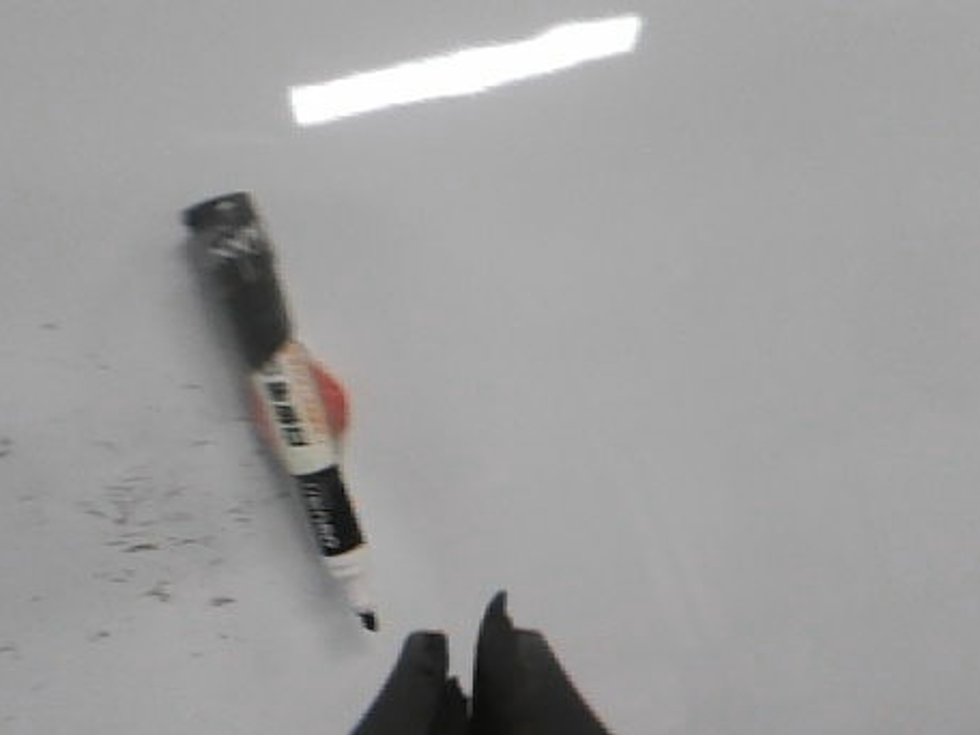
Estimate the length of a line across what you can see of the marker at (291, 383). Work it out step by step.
True size ≈ 14.2 cm
Edge pixels: (225, 196), (377, 625)
Apparent size = √((377 - 225)² + (625 - 196)²) = 455 px
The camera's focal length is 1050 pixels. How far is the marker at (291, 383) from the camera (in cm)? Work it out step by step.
Distance from the camera = focal length × true size / apparent size = 1050 × 14.2 / 455 = 32.8 cm
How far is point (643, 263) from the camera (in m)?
0.352
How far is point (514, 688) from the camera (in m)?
0.103
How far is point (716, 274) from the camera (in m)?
0.358
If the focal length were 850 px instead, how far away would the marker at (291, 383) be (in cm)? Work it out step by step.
Distance from the camera = focal length × true size / apparent size = 850 × 14.2 / 455 = 26.5 cm
